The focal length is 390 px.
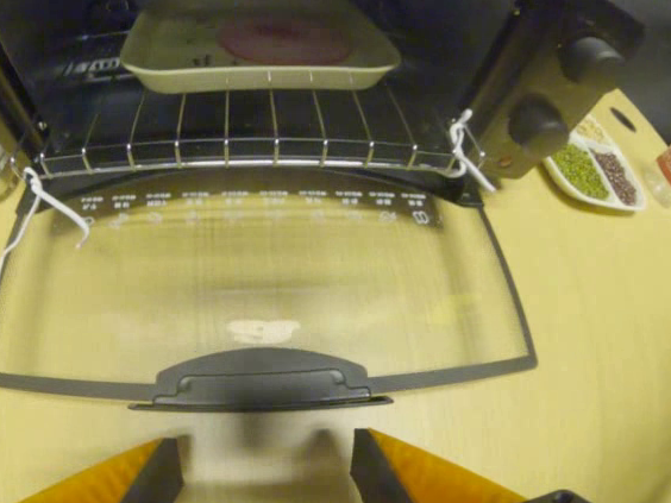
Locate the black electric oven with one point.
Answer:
(552, 27)

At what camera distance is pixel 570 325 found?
0.757 feet

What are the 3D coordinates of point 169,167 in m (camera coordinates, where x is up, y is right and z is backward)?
(0.055, -0.090, -0.192)

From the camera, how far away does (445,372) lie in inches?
7.71

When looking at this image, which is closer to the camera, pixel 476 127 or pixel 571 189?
pixel 476 127

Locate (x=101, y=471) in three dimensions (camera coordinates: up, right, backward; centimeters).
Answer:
(-8.5, -7.5, -9.0)

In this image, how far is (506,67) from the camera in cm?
16.4

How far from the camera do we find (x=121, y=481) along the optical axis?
0.088 metres

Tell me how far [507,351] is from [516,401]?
0.117 ft

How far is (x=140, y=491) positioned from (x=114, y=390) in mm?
88

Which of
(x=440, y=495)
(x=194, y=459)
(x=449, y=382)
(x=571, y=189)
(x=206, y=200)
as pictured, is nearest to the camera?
(x=440, y=495)

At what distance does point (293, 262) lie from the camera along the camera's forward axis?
0.213m

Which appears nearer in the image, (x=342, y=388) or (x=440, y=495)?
(x=440, y=495)

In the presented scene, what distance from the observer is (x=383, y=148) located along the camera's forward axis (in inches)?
8.14

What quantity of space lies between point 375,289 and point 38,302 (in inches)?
7.83

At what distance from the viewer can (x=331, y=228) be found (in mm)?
229

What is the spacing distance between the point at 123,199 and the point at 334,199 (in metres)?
0.137

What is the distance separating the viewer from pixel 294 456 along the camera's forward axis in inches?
6.32
